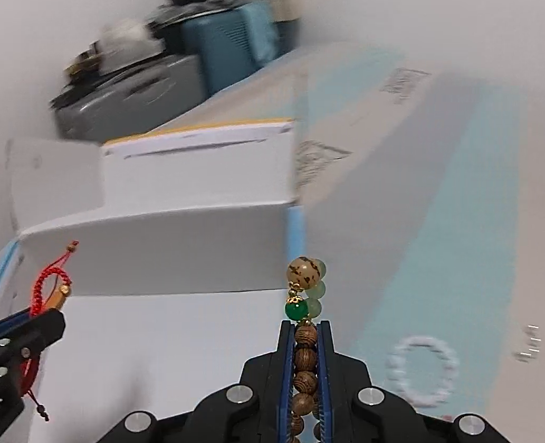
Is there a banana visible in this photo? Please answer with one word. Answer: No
What depth does the camera see the spot at (475,36) at in cm? Answer: ~82.1 centimetres
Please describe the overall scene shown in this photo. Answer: A black gripper holds a strand of brown wooden beads with a green bead near an open white box. The box rests on striped bedding, where a pale ring of beads also lies. Luggage-like items and a plain light wall are visible in the background, and a red cord hangs at the left edge.
does the spot at (155,354) exceed 20 centimetres in distance from the camera
Write 1 for yes and 0 for no. Answer: 1
At what distance from the camera does the striped bed at (484,225) appear in cm? Answer: ~40.7 centimetres
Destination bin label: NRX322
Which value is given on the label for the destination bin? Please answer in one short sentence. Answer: The destination bin label is NRX322.
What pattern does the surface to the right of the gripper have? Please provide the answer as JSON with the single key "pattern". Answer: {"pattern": "striped"}
